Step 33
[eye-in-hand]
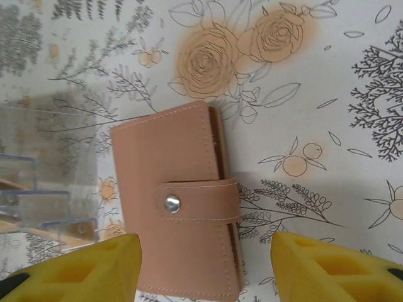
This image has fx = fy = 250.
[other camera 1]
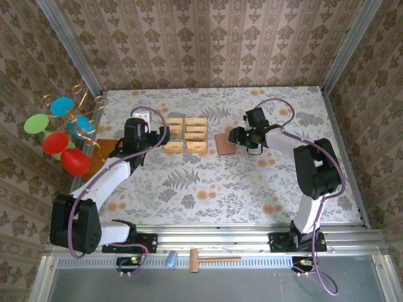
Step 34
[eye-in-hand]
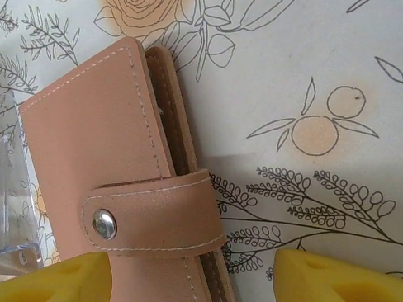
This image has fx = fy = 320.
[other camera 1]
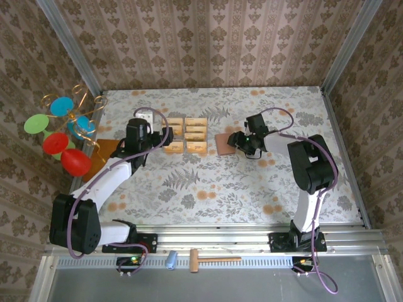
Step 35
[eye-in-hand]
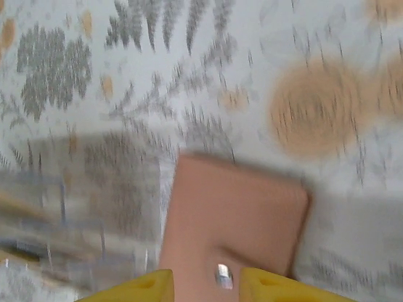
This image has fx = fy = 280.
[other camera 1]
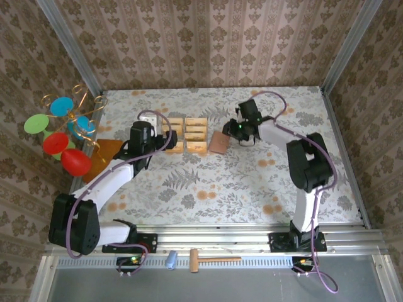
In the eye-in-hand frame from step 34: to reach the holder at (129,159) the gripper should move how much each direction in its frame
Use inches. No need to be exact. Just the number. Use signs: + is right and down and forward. -1, -1, 1
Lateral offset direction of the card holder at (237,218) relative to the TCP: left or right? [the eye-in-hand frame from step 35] right
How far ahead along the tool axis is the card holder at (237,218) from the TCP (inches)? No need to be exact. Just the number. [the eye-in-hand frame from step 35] 2
